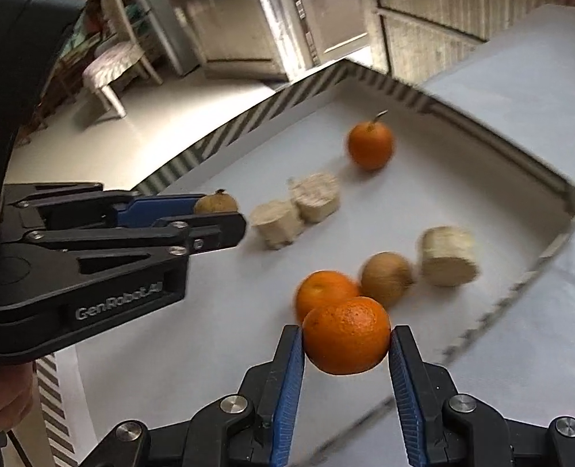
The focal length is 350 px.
pixel (125, 311) distance from viewpoint: 4.0 in
pixel (333, 141) depth estimate: 10.3 in
Euclidean distance pixel (125, 311) to pixel (194, 93): 93.0 in
nearest pick (pixel (430, 131), pixel (549, 169)): Pixel (549, 169)
shallower of pixel (194, 93) and pixel (390, 223): Pixel (390, 223)
distance camera to pixel (149, 361): 8.1 in
pixel (333, 141) ↔ pixel (149, 361) distance: 8.0 in
